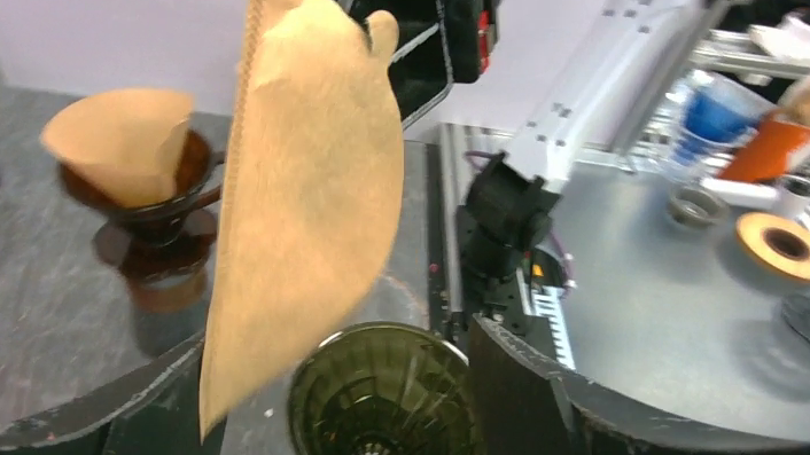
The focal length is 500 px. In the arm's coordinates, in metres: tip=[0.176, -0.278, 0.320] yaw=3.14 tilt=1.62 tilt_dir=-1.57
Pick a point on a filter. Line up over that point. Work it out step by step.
Filter: pixel (312, 187)
Spot straight below the gripper: below the picture
Gap right in the picture ≈ -0.013 m
Gap up in the picture ≈ 0.022 m
Picture right, in the arm's axes = (cos(yaw), sin(yaw)) = (cos(3.14), sin(3.14)) = (-1.000, 0.002)
Picture up, in the arm's axes = (-sin(yaw), cos(yaw)) = (-0.002, -1.000)
Move = gap right · picture right + gap up · picture up = -0.013 · (-1.000, 0.002) + 0.022 · (-0.002, -1.000) = (0.013, -0.022) m
Goal = tip + move = (0.176, -0.278) + (0.013, -0.022) = (0.189, -0.300) m
Distance to move = √(0.013² + (-0.022)²) = 0.026 m
Lined up already (within 0.02 m)? 0.026 ≥ 0.02, so no
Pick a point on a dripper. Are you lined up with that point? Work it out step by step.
Dripper: pixel (386, 422)
Spot straight below the gripper: below the picture
Gap right in the picture ≈ 0.030 m
Gap up in the picture ≈ 0.049 m
Picture right, in the arm's axes = (cos(yaw), sin(yaw)) = (cos(3.14), sin(3.14)) = (-1.000, 0.002)
Picture up, in the arm's axes = (-sin(yaw), cos(yaw)) = (-0.002, -1.000)
Move = gap right · picture right + gap up · picture up = 0.030 · (-1.000, 0.002) + 0.049 · (-0.002, -1.000) = (-0.030, -0.049) m
Goal = tip + move = (0.176, -0.278) + (-0.030, -0.049) = (0.146, -0.327) m
Distance to move = √((-0.030)² + (-0.049)²) = 0.057 m
Lined up (within 0.02 m)? 0.057 ≥ 0.02, so no
